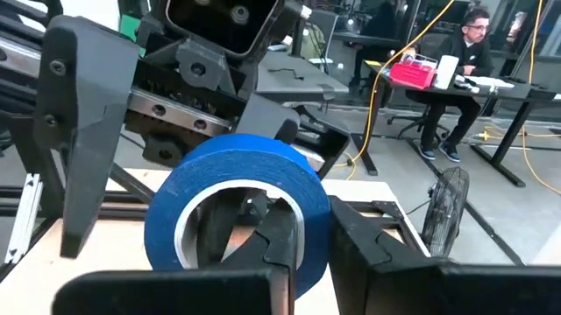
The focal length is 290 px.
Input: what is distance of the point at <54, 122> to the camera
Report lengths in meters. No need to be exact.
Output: roughly 0.12m
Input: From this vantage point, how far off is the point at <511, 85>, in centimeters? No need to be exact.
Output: roughly 221cm
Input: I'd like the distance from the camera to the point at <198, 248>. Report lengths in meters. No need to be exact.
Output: roughly 0.10m
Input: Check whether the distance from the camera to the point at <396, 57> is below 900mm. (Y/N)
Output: N
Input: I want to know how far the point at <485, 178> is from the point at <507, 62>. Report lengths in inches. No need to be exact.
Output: roughly 64in
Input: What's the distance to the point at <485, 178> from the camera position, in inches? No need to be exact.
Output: roughly 101in
